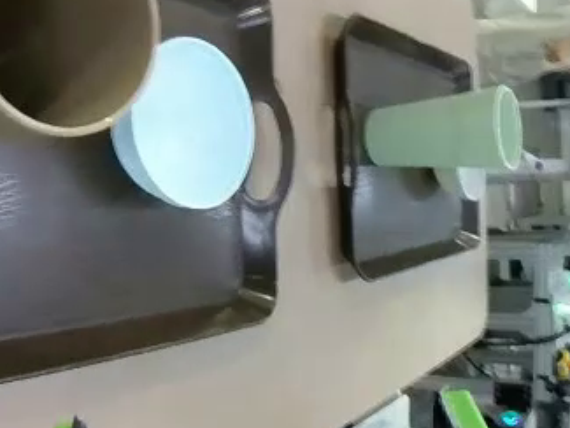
What does the pale green cup near (460, 130) measure across?
=> Approx. 2.8 inches
I want the one farther from the camera, the pale green cup near (460, 130) or the light blue bowl near (183, 139).
=> The pale green cup
Give me the range from the camera to the tan cup near (32, 37).
=> Approx. 11.2 inches
How far apart, point to point, are the light blue bowl near (183, 139) and the tan cup near (32, 37)?
=> Approx. 5.4 inches
